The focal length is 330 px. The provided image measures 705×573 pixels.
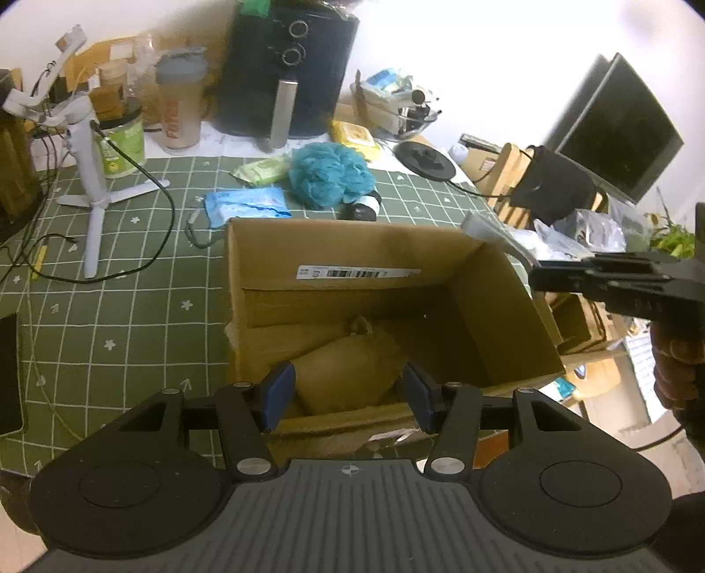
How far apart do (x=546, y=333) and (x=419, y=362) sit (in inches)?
6.67

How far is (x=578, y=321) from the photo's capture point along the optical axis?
0.692m

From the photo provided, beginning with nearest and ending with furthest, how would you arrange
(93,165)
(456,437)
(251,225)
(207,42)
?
(456,437), (251,225), (93,165), (207,42)

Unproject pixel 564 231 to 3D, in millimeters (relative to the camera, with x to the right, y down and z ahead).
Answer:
(567, -165, 721)

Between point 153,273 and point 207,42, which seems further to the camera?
point 207,42

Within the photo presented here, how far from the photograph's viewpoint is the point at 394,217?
55.8cm

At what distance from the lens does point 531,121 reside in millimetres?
1005

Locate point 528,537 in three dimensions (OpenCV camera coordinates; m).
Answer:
(0.029, 0.040, 0.036)

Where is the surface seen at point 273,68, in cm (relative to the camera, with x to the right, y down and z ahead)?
(-13.4, -39.6, 46.5)

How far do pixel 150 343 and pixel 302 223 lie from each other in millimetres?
227

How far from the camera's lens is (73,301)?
304 mm

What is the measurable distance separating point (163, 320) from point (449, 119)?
108.0 centimetres

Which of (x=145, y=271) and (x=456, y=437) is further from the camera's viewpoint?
(x=145, y=271)

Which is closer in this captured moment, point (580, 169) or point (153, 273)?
point (153, 273)

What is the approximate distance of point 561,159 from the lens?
0.679 meters

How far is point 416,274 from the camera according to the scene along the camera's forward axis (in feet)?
1.108

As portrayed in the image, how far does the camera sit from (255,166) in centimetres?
50.7

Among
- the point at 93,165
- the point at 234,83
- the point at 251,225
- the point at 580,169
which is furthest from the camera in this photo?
the point at 580,169

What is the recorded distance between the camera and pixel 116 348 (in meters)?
0.297

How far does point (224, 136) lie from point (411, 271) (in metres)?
0.493

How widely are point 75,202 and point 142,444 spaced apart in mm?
524

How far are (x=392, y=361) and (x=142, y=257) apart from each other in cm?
35.2

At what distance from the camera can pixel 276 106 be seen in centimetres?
48.7
